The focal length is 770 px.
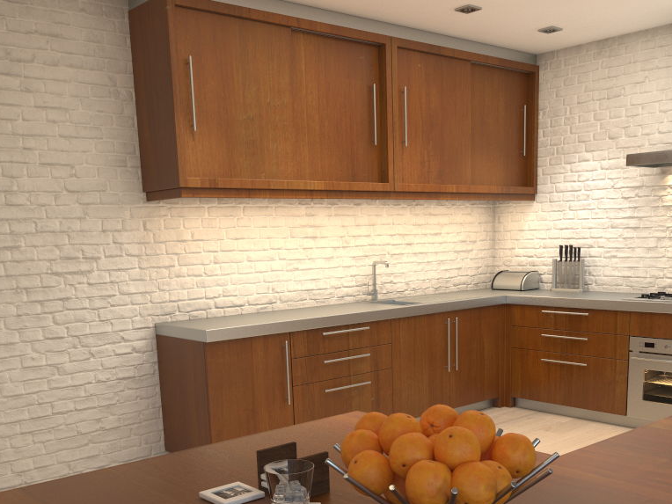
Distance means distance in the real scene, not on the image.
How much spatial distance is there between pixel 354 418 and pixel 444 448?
1038mm

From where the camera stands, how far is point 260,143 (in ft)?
15.9

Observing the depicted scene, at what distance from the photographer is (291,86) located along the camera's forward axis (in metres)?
4.99

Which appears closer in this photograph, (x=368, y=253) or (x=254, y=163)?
(x=254, y=163)

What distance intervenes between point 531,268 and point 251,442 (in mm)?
5139

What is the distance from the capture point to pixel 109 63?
4.69 meters

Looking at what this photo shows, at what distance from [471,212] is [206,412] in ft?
10.8

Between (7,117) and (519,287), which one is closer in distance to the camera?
(7,117)

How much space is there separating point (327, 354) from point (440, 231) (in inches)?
78.2

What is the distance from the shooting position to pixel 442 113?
19.3 feet

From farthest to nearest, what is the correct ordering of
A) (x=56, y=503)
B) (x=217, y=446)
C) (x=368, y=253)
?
(x=368, y=253)
(x=217, y=446)
(x=56, y=503)

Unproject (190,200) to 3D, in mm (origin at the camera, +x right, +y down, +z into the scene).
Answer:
(-917, -315, 5001)

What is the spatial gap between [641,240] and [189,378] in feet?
11.7

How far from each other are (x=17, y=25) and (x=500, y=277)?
160 inches

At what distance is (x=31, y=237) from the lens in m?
4.36

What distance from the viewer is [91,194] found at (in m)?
4.59

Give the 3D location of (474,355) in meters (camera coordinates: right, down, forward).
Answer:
(1.07, 0.80, 5.87)

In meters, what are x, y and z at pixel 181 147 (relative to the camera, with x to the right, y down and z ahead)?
(-0.86, -0.57, 4.46)

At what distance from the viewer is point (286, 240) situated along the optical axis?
18.0ft

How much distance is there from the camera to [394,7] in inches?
203

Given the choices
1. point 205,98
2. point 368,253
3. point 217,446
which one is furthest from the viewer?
point 368,253

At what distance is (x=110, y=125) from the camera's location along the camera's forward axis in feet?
15.4

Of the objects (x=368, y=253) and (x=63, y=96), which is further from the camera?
(x=368, y=253)
